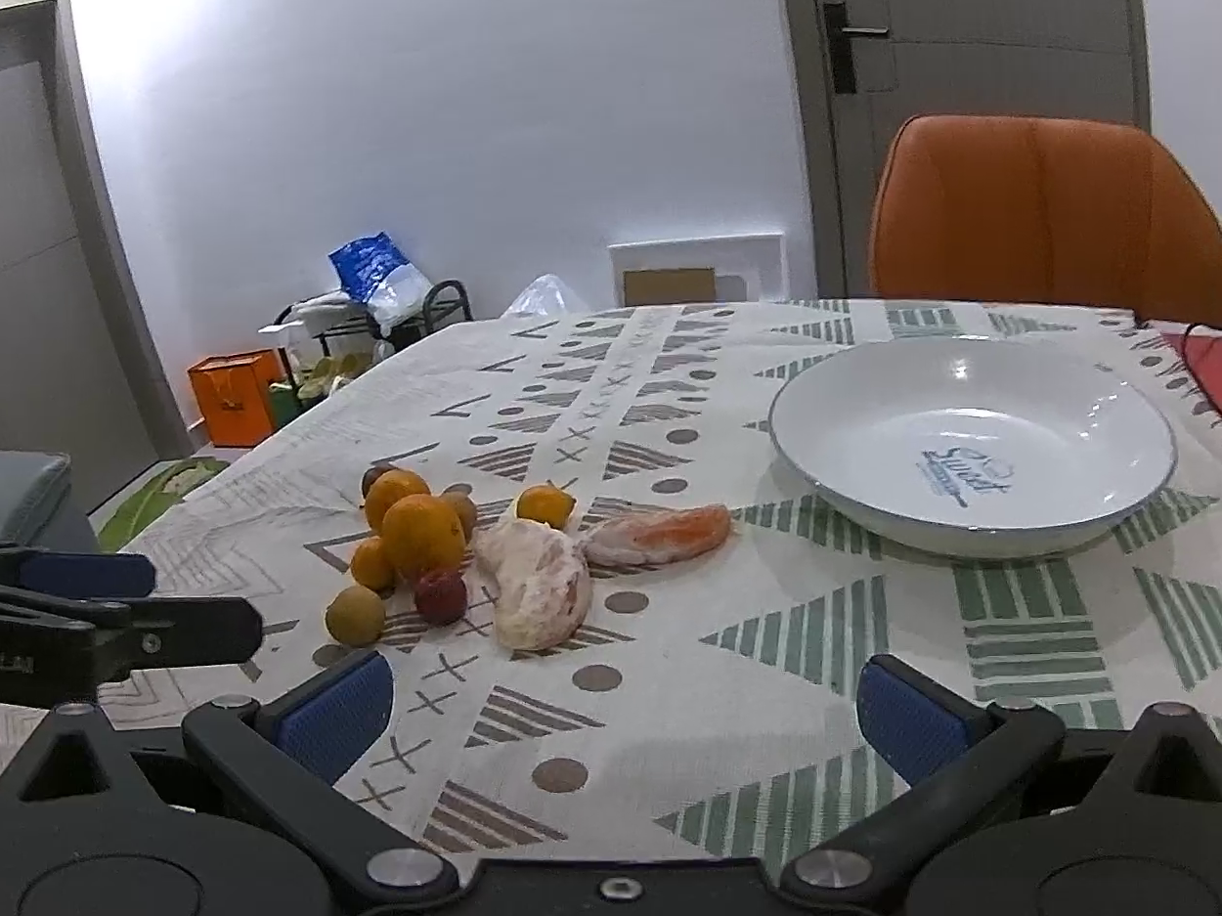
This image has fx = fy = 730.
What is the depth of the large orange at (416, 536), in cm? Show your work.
Real size ~ 3.9 cm
Opposite edges: (383, 545), (462, 525)
Size in the image = sqrt((462 - 383)**2 + (545 - 525)**2) = 81 px
Distance = focal length * real size / size in the image = 730 * 3.9 / 81 = 35.1 cm
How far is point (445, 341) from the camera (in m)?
0.693
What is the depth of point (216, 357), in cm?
246.7
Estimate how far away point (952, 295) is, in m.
0.730
